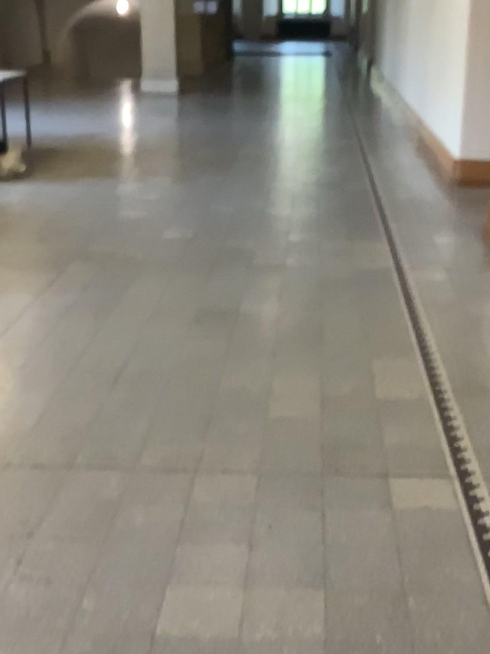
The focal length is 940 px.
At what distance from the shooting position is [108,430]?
130 inches

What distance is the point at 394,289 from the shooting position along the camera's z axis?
4858 millimetres

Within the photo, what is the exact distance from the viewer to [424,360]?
3932mm

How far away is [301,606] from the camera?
2365 millimetres

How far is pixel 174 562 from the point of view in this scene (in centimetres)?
255

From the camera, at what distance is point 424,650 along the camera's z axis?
2199 millimetres

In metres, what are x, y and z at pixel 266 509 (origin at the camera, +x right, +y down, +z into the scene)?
(0.06, 0.53, 2.80)

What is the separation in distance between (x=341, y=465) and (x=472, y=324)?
155cm

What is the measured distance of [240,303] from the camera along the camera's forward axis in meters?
4.66

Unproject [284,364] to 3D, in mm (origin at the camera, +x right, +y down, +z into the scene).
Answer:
(162, 153, 3893)

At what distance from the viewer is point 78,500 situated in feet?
9.36

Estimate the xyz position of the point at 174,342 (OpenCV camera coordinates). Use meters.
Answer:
(-0.31, 0.07, 4.13)

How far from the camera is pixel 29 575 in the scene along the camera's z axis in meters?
2.49
